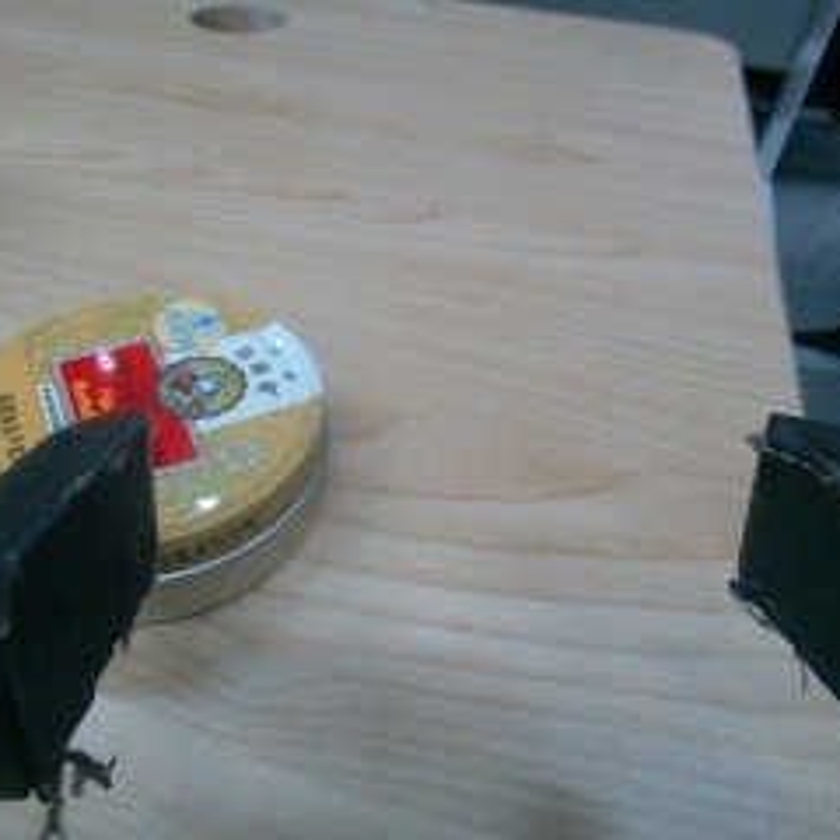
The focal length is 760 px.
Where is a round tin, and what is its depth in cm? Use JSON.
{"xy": [190, 358], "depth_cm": 15.2}
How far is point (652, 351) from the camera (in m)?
0.200
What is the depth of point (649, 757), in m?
0.122
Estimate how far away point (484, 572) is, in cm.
14.6
